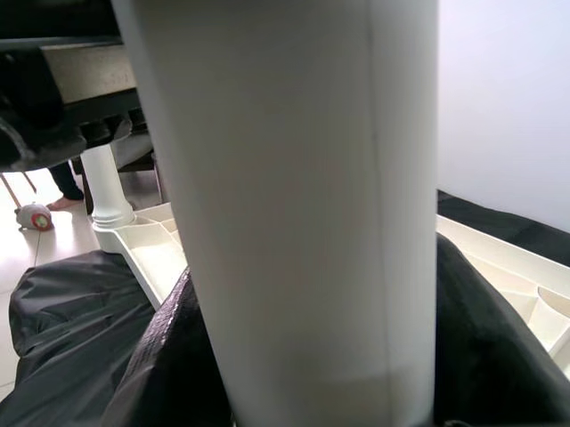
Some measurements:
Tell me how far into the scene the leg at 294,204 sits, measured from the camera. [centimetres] Roughly 5.3 cm.
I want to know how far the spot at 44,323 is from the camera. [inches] Approximately 17.3 in.
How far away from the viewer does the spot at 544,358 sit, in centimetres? I'd say 5.9 cm.
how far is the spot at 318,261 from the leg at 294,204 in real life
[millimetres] ~10 mm
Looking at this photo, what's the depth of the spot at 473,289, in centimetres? Maybe 6.6 cm.
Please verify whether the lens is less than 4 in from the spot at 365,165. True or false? True.
